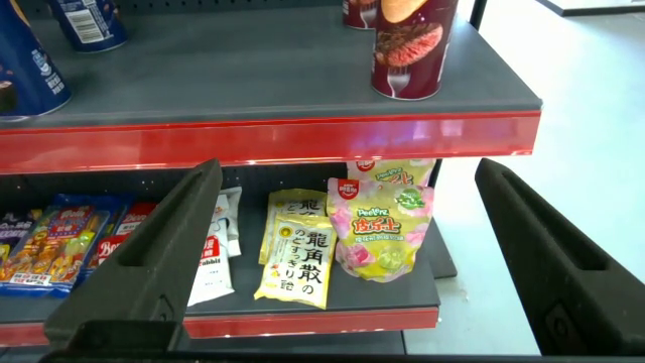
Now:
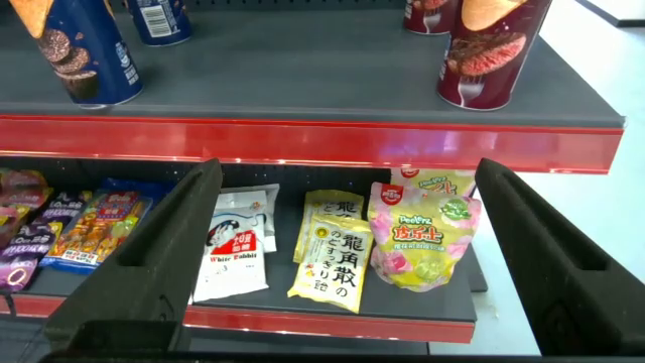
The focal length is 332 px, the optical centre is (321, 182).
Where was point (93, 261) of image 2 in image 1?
[46, 282]
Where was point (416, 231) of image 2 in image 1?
[375, 223]
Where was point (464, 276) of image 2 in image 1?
[426, 263]
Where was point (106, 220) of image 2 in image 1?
[58, 238]
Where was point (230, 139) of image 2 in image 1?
[164, 144]
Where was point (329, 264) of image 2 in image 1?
[294, 263]
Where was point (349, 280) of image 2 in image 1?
[314, 277]
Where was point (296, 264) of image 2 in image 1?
[262, 266]
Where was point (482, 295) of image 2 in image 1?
[451, 280]
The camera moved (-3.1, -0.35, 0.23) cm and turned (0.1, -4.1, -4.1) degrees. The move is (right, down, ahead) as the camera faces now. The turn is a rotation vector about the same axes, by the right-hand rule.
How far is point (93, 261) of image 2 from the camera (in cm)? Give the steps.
Same point in image 1: (46, 282)
Lens distortion: small
With the camera's turn undone = (46, 282) rotated by (-0.1, 4.1, 4.1) degrees = (78, 259)
Shift in x = 78 − 93 = -15 px
Pixels from centre = 78 − 321 = -243 px
Depth = (focal length × move right − pixels from centre × move ahead) / shift = (332 × (-3.1) − (-243) × 0.23) / (-15) = (-1029.2 − (-55.89)) / (-15) = -973.31 / (-15) = 64.9 cm
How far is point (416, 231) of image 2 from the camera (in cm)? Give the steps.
Same point in image 1: (375, 223)
Lens distortion: small
With the camera's turn undone = (375, 223) rotated by (-0.1, 4.1, 4.1) degrees = (397, 229)
Shift in x = 397 − 416 = -19 px
Pixels from centre = 397 − 321 = 76 px
Depth = (focal length × move right − pixels from centre × move ahead) / shift = (332 × (-3.1) − 76 × 0.23) / (-19) = (-1029.2 − 17.48) / (-19) = -1046.68 / (-19) = 55.1 cm
